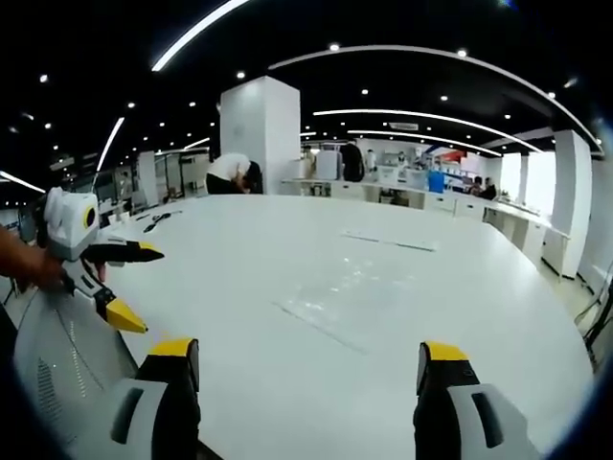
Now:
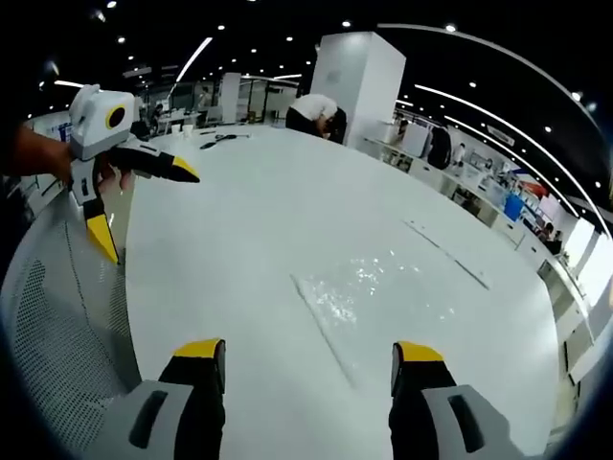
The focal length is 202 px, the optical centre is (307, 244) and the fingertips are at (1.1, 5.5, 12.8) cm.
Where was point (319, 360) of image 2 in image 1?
[329, 348]
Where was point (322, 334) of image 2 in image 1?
[320, 331]
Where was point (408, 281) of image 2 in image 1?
[367, 273]
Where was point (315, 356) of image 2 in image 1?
[324, 346]
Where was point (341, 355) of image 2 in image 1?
[343, 337]
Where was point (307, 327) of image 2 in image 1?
[306, 331]
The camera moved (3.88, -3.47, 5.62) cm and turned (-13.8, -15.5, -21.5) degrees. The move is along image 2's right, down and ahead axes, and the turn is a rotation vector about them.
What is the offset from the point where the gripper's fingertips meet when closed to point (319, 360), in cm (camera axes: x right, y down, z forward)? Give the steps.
Same point in image 1: (329, 348)
Lens distortion: large, but it has little effect on this depth
With the camera's turn undone = (329, 348) rotated by (13.8, 15.5, 21.5) degrees = (351, 306)
Parallax in y = 306 - 360 = -54 px
Pixels from centre = 306 - 244 = 62 px
Depth = (focal length * move down - pixels from centre * move ahead) / parallax = (202 * (-3.47) - 62 * 5.62) / (-54) = (-700.94 - 348.44) / (-54) = -1049.38 / (-54) = 19.4 cm
Right of the camera ~ 1.3 cm
Down from the camera ~ 12.6 cm
From the fingertips = (right, down, depth) - fingertips = (1.3, 12.6, 19.4) - (1.1, 5.5, 12.8) = (0.2, 7.1, 6.6) cm
Is that point where the fingertips would close? no
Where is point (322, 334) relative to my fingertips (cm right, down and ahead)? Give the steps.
Same point in image 1: (320, 331)
Lens distortion: small
With the camera's turn undone = (320, 331) rotated by (13.8, 15.5, 21.5) degrees = (350, 289)
Parallax in y = 289 - 334 = -45 px
Pixels from centre = 289 - 244 = 45 px
Depth = (focal length * move down - pixels from centre * move ahead) / parallax = (202 * (-3.47) - 45 * 5.62) / (-45) = (-700.94 - 252.9) / (-45) = -953.84 / (-45) = 21.2 cm
Right of the camera ~ 1.6 cm
Down from the camera ~ 10.2 cm
From the fingertips = (right, down, depth) - fingertips = (1.6, 10.2, 21.2) - (1.1, 5.5, 12.8) = (0.5, 4.7, 8.4) cm
Is that point where the fingertips would close? no
